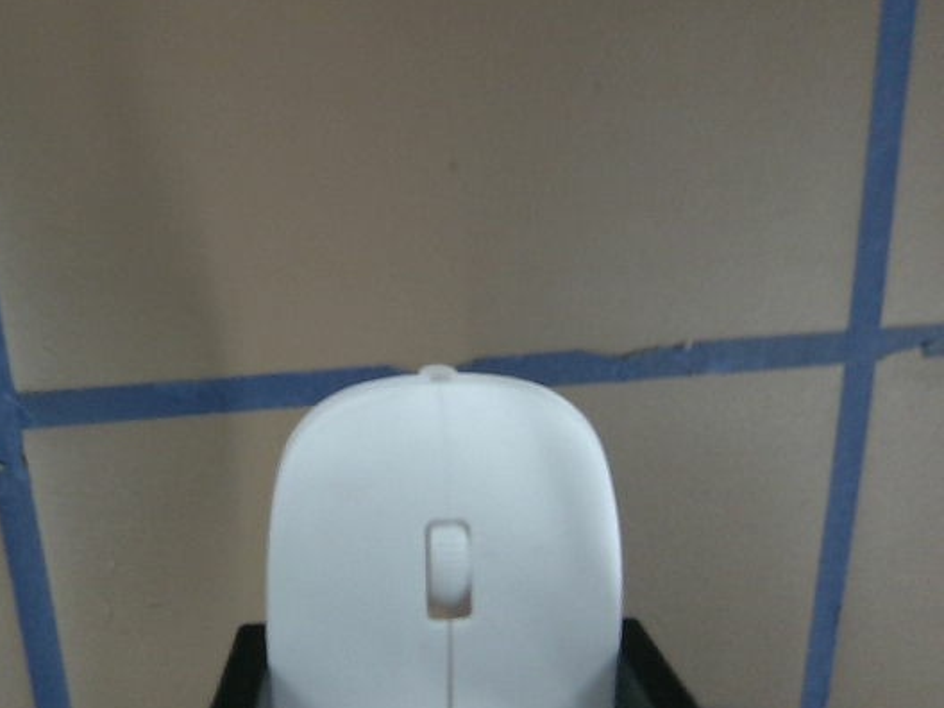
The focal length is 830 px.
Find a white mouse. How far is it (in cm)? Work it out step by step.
Location: (446, 560)
Edge pixels: (269, 579), (619, 579)
Size in the image = 619 - 269 = 350 px
Physical size: about 5.8 cm
Distance from the camera = focal length * physical size / size in the image = 830 * 5.8 / 350 = 13.8 cm
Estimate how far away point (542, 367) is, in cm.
23.0
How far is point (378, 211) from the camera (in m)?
0.213
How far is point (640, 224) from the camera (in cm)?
22.2
